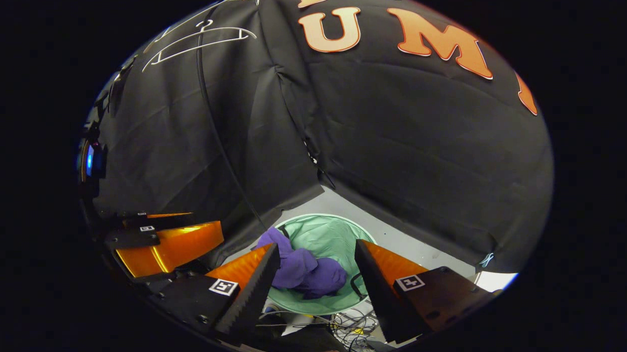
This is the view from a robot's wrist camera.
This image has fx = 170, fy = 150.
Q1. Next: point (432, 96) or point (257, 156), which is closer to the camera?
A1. Point (432, 96)

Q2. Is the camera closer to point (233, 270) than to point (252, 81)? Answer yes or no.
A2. Yes

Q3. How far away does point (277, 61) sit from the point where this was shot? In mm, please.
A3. 689 millimeters

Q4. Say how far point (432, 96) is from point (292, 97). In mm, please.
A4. 720 millimeters

